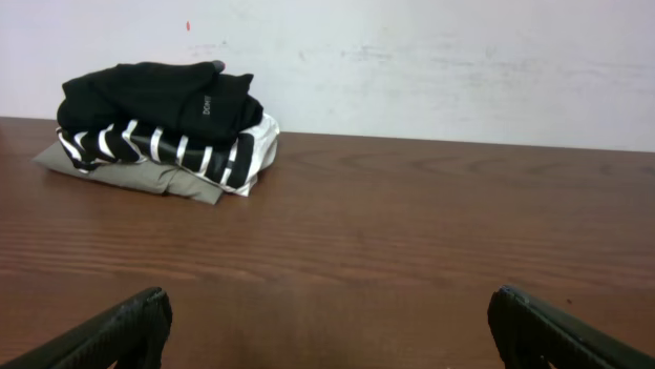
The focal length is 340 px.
The camera's distance to pixel (143, 321) comes out to eight centimetres.
Seen from the camera, pixel (614, 62) lies at a depth of fifty-seven centimetres.
The camera depth at pixel (255, 185) is forty-six centimetres.
Of the pair pixel (558, 323) and pixel (289, 83), the one farther out is pixel (289, 83).
From the viewpoint of this photo, pixel (144, 89) is thirty-nine centimetres away.
The depth of pixel (321, 70) is fifty-six centimetres.
